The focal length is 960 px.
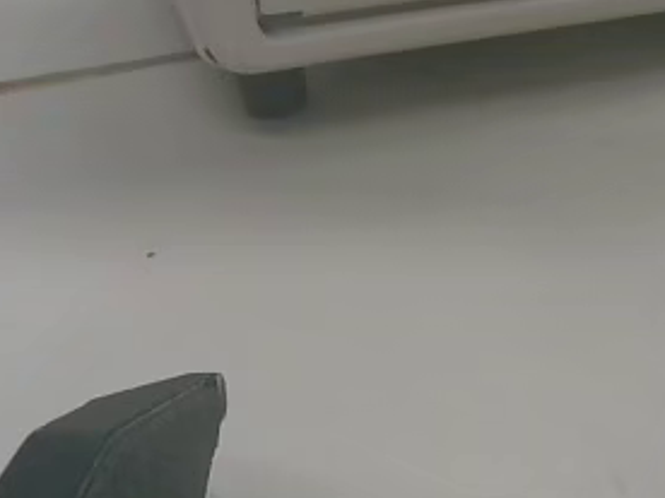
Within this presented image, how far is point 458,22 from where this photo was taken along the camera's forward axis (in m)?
0.225

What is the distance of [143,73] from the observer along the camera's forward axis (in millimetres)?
283

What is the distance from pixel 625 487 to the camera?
128mm

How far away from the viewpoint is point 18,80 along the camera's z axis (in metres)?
0.287
